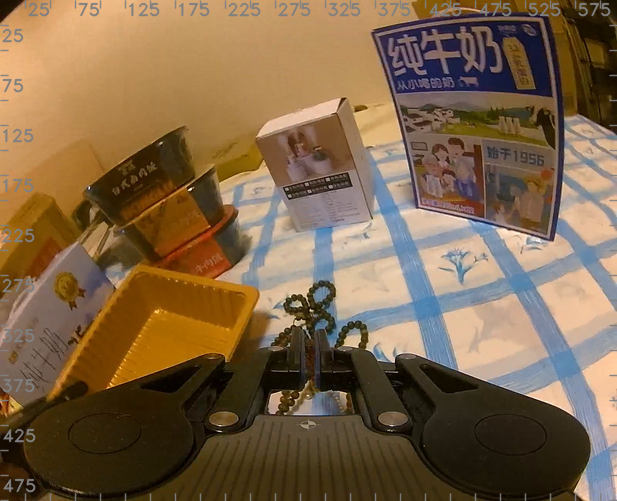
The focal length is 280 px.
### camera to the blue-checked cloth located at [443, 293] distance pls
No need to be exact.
12 inches

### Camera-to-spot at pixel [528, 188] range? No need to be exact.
11 inches

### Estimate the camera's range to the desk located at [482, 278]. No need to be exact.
12 inches

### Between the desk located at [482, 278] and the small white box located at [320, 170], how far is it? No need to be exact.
11 inches

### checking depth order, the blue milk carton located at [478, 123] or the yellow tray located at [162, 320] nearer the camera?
the blue milk carton

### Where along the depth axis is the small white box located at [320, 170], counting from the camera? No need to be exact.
17 inches

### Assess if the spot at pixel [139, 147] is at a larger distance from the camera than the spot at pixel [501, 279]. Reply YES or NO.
YES

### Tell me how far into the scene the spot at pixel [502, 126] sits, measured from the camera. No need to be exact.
10 inches

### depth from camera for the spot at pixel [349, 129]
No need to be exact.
16 inches

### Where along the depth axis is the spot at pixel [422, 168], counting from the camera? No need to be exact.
15 inches

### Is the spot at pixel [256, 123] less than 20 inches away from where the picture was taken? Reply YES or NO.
NO

